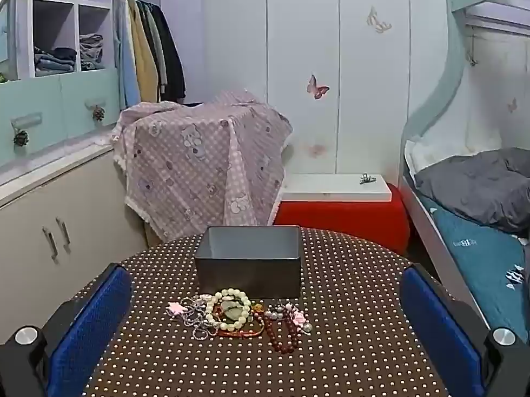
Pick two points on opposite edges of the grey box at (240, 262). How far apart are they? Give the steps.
Real size ≈ 13.9 cm
Edge pixels: (195, 263), (300, 262)
Apparent size = √((300 − 195)² + (263 − 262)²) = 105 px
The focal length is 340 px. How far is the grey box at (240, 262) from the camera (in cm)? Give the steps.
Depth = focal length × real size / apparent size = 340 × 13.9 / 105 = 45.0 cm
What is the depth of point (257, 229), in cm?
50.0
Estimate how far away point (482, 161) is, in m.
1.387
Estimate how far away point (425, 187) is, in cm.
143.1
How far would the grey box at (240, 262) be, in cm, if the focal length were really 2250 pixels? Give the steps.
Depth = focal length × real size / apparent size = 2250 × 13.9 / 105 = 297.9 cm
